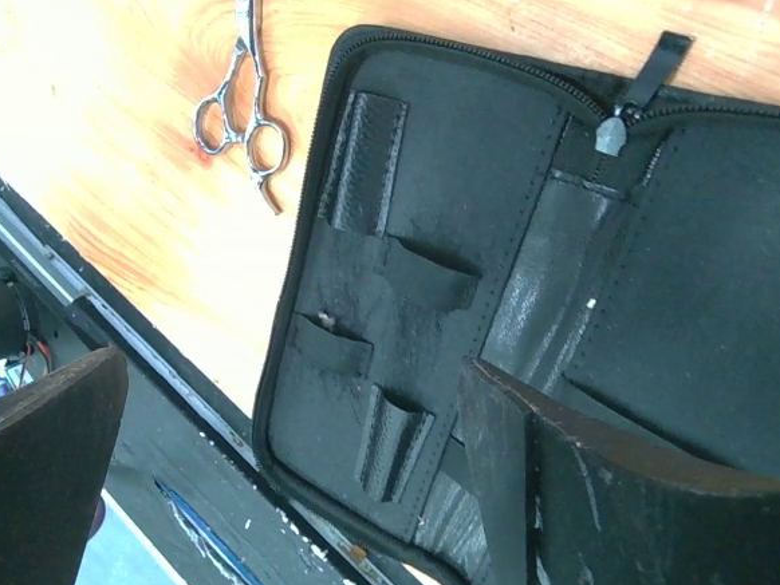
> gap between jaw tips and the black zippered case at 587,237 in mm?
About 114 mm from the black zippered case at 587,237.
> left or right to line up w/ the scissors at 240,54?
Left, no doubt.
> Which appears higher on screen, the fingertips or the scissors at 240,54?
In the image, the scissors at 240,54 appears higher than the fingertips.
